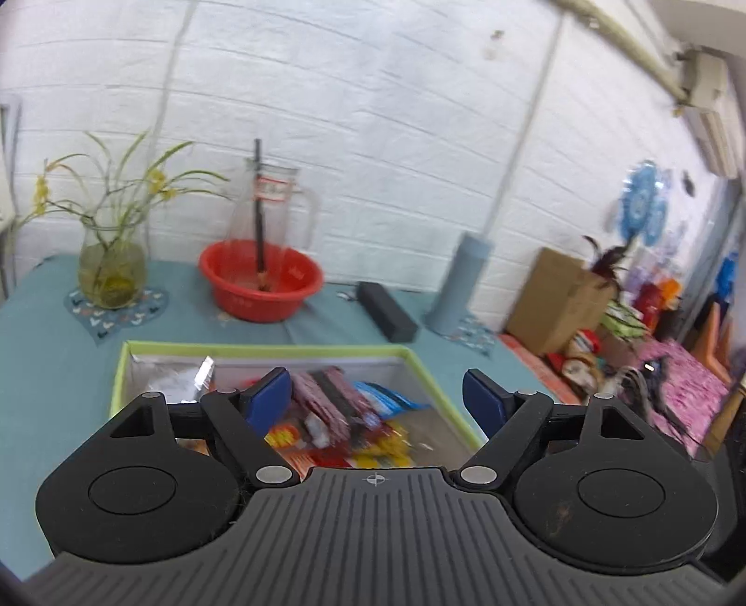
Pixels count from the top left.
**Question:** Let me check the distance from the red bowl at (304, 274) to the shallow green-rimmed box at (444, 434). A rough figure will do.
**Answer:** approx. 14 inches

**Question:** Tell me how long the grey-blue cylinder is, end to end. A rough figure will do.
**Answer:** approx. 7 inches

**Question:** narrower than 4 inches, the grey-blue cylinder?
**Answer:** yes

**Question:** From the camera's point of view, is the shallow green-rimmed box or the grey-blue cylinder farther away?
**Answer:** the grey-blue cylinder

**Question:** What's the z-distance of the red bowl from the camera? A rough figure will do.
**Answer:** approx. 22 inches

